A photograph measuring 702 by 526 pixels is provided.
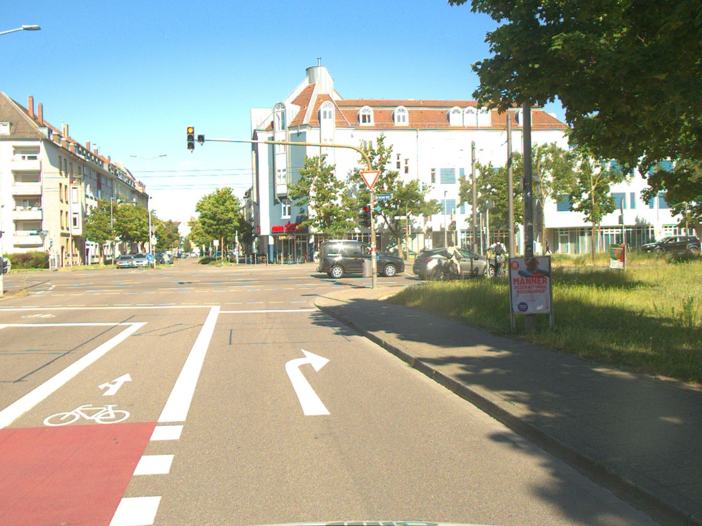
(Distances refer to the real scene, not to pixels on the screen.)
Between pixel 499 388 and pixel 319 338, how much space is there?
20.0ft

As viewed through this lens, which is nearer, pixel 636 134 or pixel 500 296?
pixel 636 134

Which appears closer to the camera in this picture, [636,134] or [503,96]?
[503,96]

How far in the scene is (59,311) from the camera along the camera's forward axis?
1998cm

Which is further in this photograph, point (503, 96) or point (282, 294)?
point (282, 294)

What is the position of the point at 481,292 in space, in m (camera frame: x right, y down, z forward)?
(2.92, 0.63, 15.81)

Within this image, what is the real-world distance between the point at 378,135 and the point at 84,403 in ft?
237

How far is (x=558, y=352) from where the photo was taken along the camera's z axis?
9.52 m

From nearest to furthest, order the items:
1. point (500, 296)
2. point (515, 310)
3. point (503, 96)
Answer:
point (503, 96) → point (515, 310) → point (500, 296)

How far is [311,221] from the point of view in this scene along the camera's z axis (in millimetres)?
67937

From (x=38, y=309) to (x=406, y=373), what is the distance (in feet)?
50.3

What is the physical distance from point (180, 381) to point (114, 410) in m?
1.58

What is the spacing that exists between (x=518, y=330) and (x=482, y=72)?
15.1 feet

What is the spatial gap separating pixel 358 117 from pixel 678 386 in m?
73.4

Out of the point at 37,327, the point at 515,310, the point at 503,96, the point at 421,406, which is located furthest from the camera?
the point at 37,327

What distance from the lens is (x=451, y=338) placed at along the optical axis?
37.4ft

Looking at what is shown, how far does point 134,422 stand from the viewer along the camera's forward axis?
6646mm

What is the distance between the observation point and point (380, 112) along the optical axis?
7989 cm

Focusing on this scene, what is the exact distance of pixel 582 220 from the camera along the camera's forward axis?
76653mm

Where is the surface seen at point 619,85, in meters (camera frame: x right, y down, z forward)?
(2.91, -1.84, 7.71)

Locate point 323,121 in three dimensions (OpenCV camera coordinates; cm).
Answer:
(-298, -1438, 7535)

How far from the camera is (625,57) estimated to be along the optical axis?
23.8 ft

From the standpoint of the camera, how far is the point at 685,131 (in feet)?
32.9
